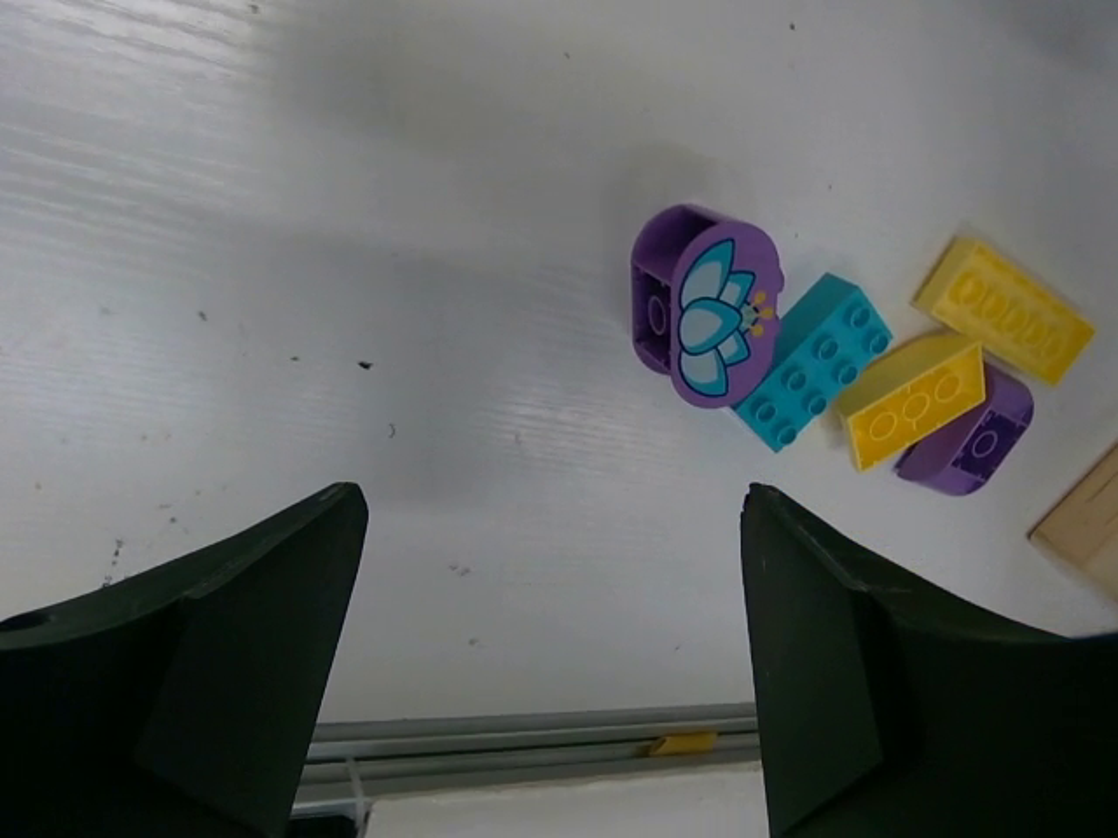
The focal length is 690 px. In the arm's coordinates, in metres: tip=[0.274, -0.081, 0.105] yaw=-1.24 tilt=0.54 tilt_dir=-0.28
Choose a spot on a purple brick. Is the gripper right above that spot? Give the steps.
Purple brick: at (970, 439)
Where the gripper would land: (451, 357)
Error right in the image ≈ 0.219 m
Error up in the image ≈ -0.054 m
Image right, in the arm's axes = (cos(yaw), sin(yaw)) = (cos(-1.24), sin(-1.24)) = (0.325, -0.946)
Image up, in the arm's axes = (-sin(yaw), cos(yaw)) = (0.946, 0.325)
Move = error right × image right + error up × image up = 0.219 × (0.325, -0.946) + (-0.054) × (0.946, 0.325) = (0.020, -0.225) m
Goal = tip + move = (0.274, -0.081) + (0.020, -0.225) = (0.294, -0.306) m
Distance to move = √(0.020² + (-0.225)²) = 0.226 m
Lined up (within 0.02 m)? 0.226 ≥ 0.02, so no
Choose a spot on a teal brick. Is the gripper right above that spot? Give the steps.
Teal brick: at (813, 358)
Where the gripper would land: (451, 357)
Error right in the image ≈ 0.131 m
Error up in the image ≈ -0.008 m
Image right, in the arm's axes = (cos(yaw), sin(yaw)) = (cos(-1.24), sin(-1.24)) = (0.325, -0.946)
Image up, in the arm's axes = (-sin(yaw), cos(yaw)) = (0.946, 0.325)
Move = error right × image right + error up × image up = 0.131 × (0.325, -0.946) + (-0.008) × (0.946, 0.325) = (0.035, -0.127) m
Goal = tip + move = (0.274, -0.081) + (0.035, -0.127) = (0.309, -0.208) m
Distance to move = √(0.035² + (-0.127)²) = 0.132 m
Lined up (within 0.02 m)? 0.132 ≥ 0.02, so no
